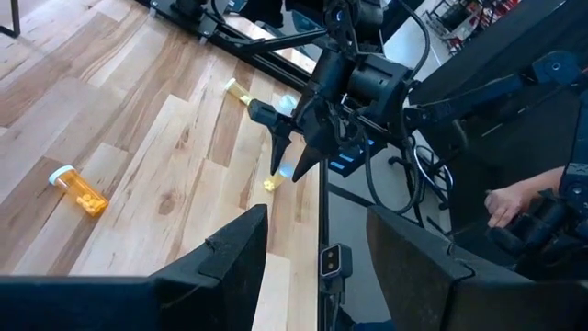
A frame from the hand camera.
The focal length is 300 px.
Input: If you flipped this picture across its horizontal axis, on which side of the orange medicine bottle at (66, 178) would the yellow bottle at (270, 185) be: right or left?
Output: Right.
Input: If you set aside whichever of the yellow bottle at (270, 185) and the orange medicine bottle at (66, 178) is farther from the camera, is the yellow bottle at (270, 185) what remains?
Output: No.
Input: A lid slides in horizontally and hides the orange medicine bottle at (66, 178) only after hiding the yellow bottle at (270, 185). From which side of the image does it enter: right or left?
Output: Right.
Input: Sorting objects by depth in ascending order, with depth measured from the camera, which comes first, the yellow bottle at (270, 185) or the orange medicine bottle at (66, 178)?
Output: The orange medicine bottle.
